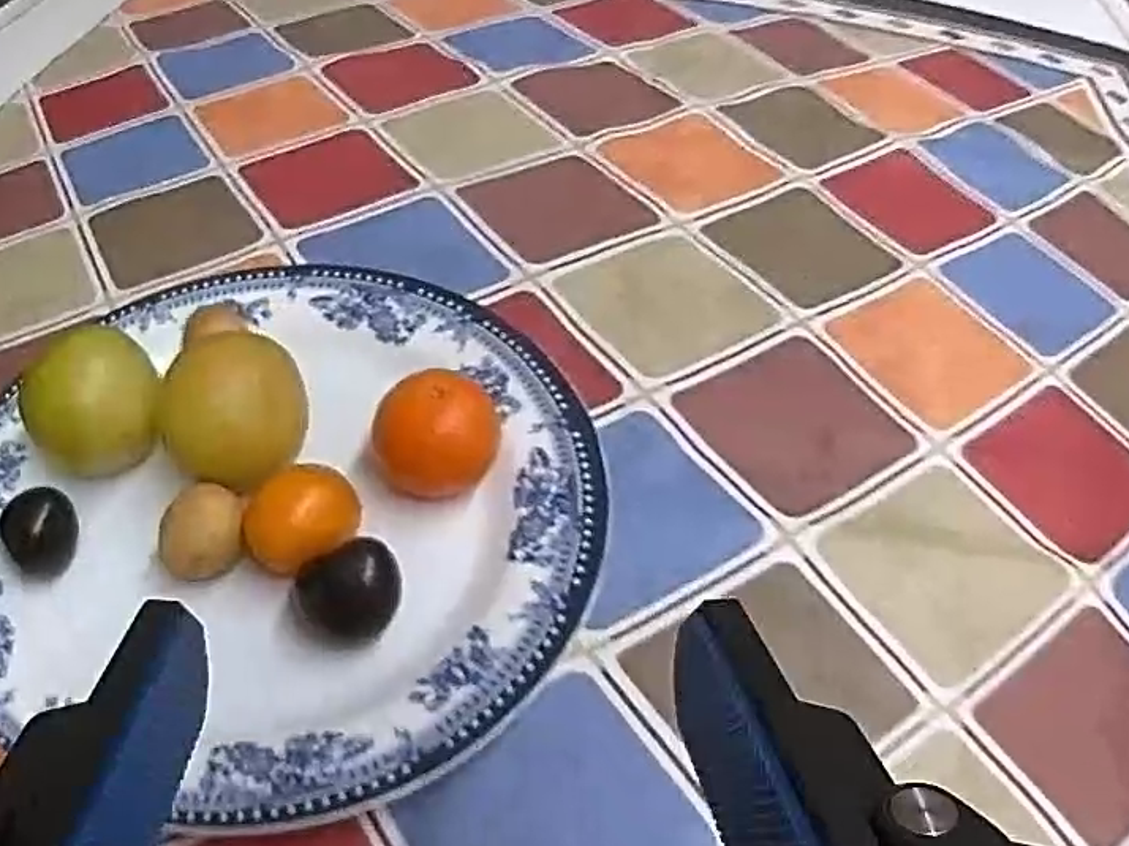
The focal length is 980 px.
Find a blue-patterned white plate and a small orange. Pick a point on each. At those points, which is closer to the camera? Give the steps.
Blue-patterned white plate: at (315, 728), depth ≈ 24.7 cm
Small orange: at (438, 427), depth ≈ 29.4 cm
Compare the depths: 24.7 < 29.4
Closer to the camera: blue-patterned white plate
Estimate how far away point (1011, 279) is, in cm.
38.2
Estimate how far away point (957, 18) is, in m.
0.593
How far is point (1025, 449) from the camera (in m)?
0.312
